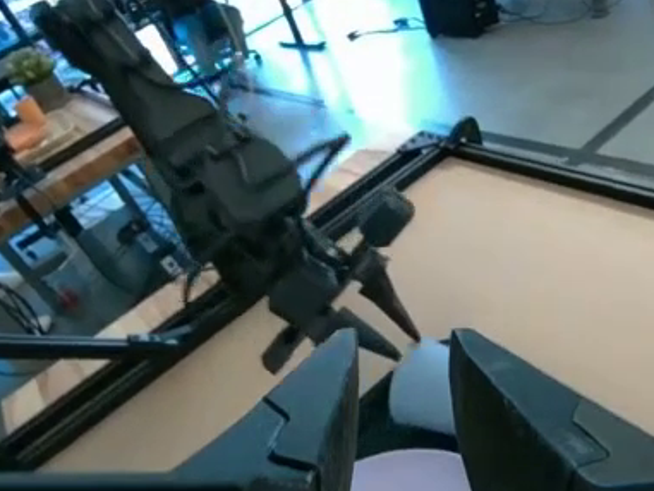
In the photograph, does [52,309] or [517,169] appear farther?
[52,309]

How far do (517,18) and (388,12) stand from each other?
1.375m

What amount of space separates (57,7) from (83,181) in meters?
1.192

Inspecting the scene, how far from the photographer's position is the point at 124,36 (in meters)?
0.534

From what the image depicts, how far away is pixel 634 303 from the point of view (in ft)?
1.719

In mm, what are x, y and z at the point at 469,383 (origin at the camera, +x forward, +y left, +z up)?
(90, -23, -23)

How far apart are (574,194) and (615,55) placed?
258.1cm

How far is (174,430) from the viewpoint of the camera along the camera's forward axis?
637mm

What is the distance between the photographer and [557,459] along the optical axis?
6.1 cm

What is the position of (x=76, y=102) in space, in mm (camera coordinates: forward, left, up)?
(2230, 957, 548)

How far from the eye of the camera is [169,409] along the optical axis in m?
0.667

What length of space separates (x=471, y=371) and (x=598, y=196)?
25.83 inches

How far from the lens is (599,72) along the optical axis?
8.903ft

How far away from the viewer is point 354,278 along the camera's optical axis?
46.4cm

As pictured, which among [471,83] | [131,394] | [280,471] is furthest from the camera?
[471,83]

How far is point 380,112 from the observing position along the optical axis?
11.029 feet

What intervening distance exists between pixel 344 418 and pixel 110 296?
2.633m

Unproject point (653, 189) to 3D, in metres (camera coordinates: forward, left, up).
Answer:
(0.614, -0.370, 0.064)

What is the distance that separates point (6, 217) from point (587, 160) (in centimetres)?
204.1

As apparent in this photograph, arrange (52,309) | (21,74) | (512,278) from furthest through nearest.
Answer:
(52,309)
(21,74)
(512,278)

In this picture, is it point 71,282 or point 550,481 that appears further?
point 71,282

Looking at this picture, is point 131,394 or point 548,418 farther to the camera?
point 131,394

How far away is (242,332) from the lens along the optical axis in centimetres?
72.9
